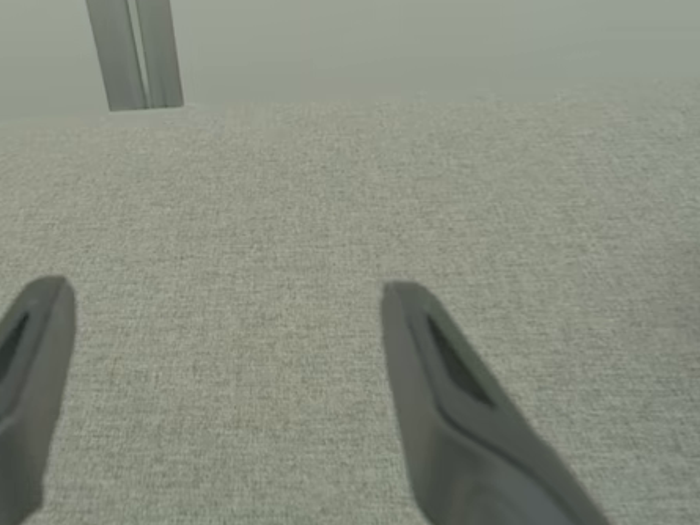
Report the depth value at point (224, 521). 209 millimeters
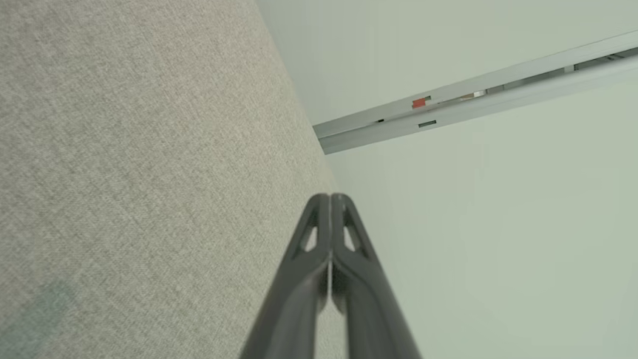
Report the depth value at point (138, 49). 199 millimeters
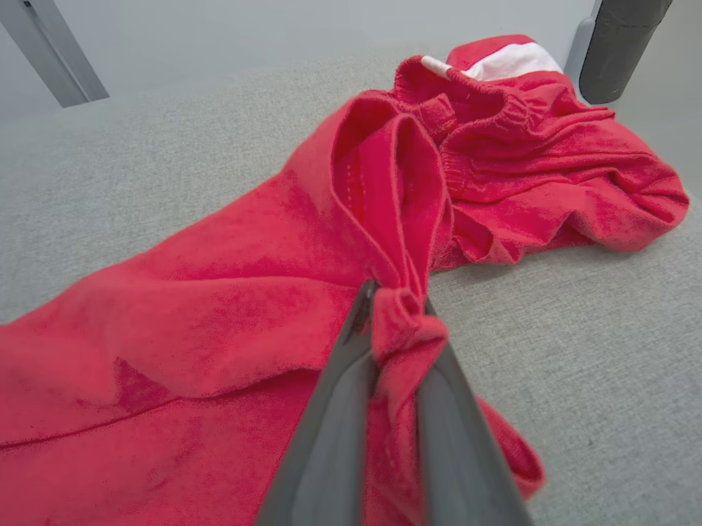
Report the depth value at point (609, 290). 176 millimeters
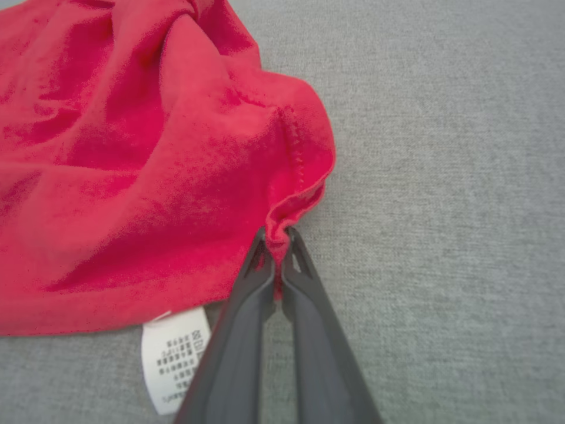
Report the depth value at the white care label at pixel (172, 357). 94 millimeters
